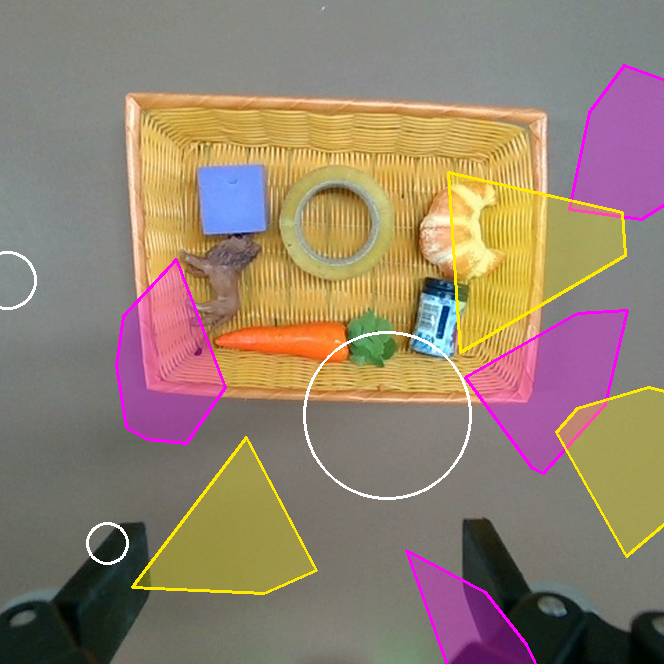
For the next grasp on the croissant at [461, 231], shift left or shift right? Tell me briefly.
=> right
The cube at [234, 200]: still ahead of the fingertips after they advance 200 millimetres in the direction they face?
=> Yes
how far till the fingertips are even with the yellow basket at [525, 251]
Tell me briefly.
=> Around 374 millimetres to go.
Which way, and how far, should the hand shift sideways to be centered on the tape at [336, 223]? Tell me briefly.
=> I'd say 9 millimetres to the right.
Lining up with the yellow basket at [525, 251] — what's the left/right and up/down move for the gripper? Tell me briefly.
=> Shift it 194 millimetres to the right and 99 millimetres up.
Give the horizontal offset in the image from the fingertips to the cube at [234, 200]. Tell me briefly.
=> Looks like 87 millimetres to the left.
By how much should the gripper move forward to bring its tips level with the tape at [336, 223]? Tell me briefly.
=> 420 millimetres more.
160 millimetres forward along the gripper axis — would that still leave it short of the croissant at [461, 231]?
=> Yes
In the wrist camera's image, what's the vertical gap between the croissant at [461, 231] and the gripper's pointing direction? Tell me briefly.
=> Target offset 118 millimetres up.
